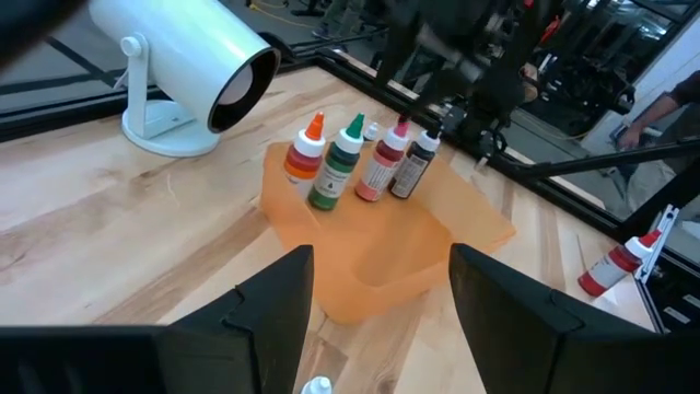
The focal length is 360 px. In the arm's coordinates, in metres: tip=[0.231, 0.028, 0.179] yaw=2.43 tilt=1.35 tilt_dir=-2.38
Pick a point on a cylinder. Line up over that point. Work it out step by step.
Cylinder: at (181, 70)
Going straight down, the gripper lands: below the picture
Gap right in the picture ≈ -0.150 m
Gap up in the picture ≈ 0.251 m
Picture right, in the arm's axes = (cos(yaw), sin(yaw)) = (cos(2.43), sin(2.43)) = (-0.757, 0.653)
Picture up, in the arm's axes = (-sin(yaw), cos(yaw)) = (-0.653, -0.757)
Move = gap right × picture right + gap up × picture up = -0.150 × (-0.757, 0.653) + 0.251 × (-0.653, -0.757) = (-0.050, -0.288) m
Goal = tip + move = (0.231, 0.028) + (-0.050, -0.288) = (0.181, -0.260) m
Length of the move = √((-0.050)² + (-0.288)²) = 0.292 m
Already lined up (within 0.02 m)? 0.292 ≥ 0.02, so no
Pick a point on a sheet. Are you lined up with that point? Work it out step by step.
Sheet: at (385, 246)
Going straight down, the gripper lands: below the picture
Gap right in the picture ≈ 0.107 m
Gap up in the picture ≈ 0.233 m
Picture right, in the arm's axes = (cos(yaw), sin(yaw)) = (cos(2.43), sin(2.43)) = (-0.757, 0.653)
Picture up, in the arm's axes = (-sin(yaw), cos(yaw)) = (-0.653, -0.757)
Move = gap right × picture right + gap up × picture up = 0.107 × (-0.757, 0.653) + 0.233 × (-0.653, -0.757) = (-0.233, -0.107) m
Goal = tip + move = (0.231, 0.028) + (-0.233, -0.107) = (-0.002, -0.079) m
Length of the move = √((-0.233)² + (-0.107)²) = 0.256 m
Lined up (within 0.02 m)? 0.256 ≥ 0.02, so no
